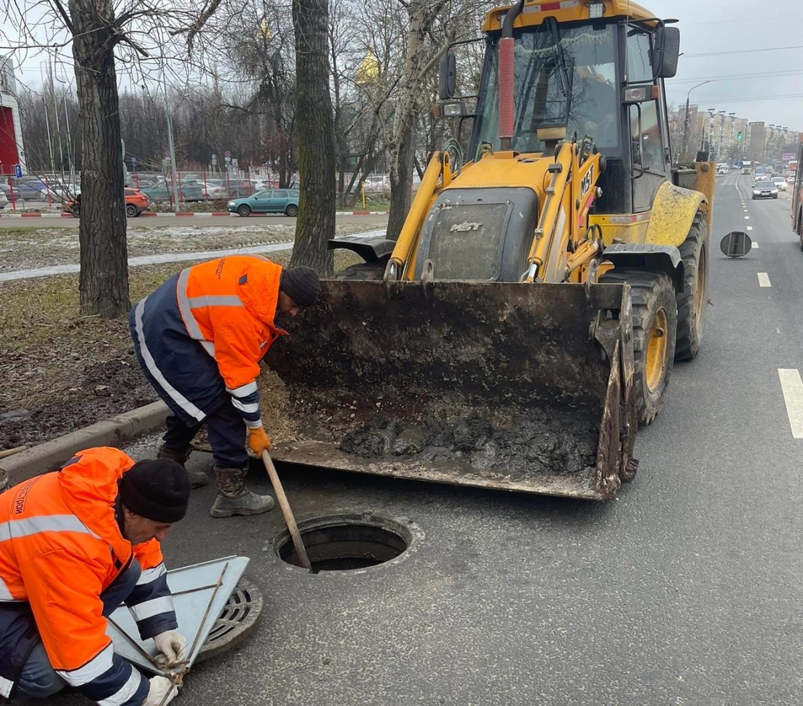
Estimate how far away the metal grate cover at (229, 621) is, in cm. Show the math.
Edge pixels: (247, 579), (201, 661)
Real size ≈ 39.4 cm
Size in pixels = √((247 − 201)² + (661 − 579)²) = 94 px
Focal length ≈ 770 px
Depth = focal length × real size / size in pixels = 770 × 39.4 / 94 = 322.7 cm
